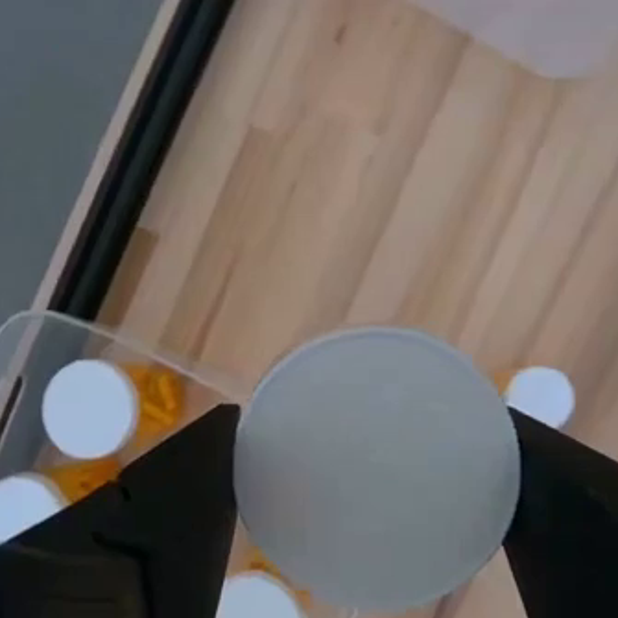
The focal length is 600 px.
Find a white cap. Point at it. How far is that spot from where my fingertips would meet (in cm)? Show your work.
Where the fingertips would meet: pixel (369, 442), depth ≈ 11.0 cm
White cap: pixel (91, 395), depth ≈ 25.9 cm
Ahead = object depth - fingertip depth = 25.9 - 11.0 = 14.9 cm
Right of the fingertips ≈ -10.7 cm
Down from the fingertips ≈ 0.6 cm
Total distance = sqrt(ahead^2 + right^2 + down^2) = sqrt(14.9^2 + (-10.7)^2 + 0.6^2) = 18.4 cm
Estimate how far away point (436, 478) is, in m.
0.09
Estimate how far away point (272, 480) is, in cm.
9.2
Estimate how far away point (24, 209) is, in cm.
112.2
